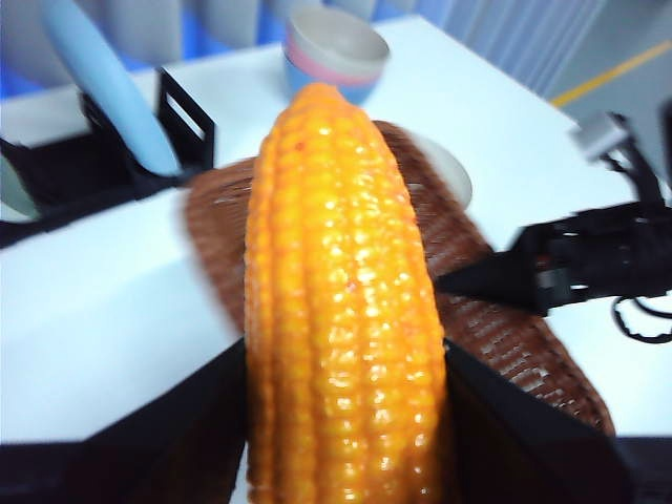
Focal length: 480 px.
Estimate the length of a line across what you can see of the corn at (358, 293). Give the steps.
True size ≈ 4.3 cm
Endpoints: (246, 295), (432, 292)
Size in pixels = √((432 - 246)² + (295 - 292)²) = 186 px
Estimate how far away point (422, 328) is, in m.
0.104
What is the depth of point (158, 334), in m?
0.446
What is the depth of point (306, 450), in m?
0.091
